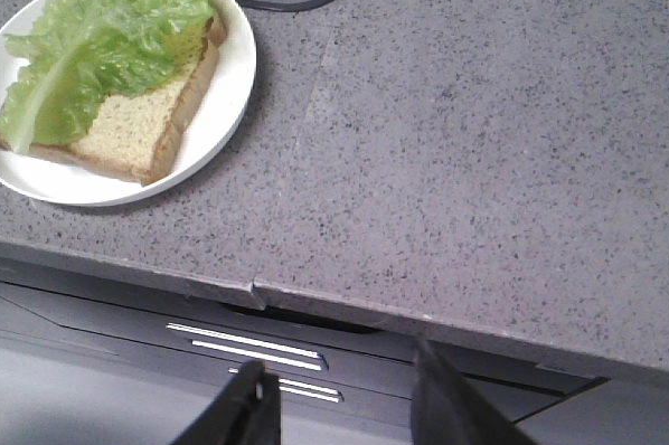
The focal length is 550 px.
How far does the camera sit from the lettuce, in meters? -> Estimated at 0.330m.
sideways offset the lettuce vs gripper
Give it in meters. -> Around 0.145m left.
Before grasping, in my camera's picture, do I need to go up or down to point straight at the lettuce? -> Up in the wrist-cam view.
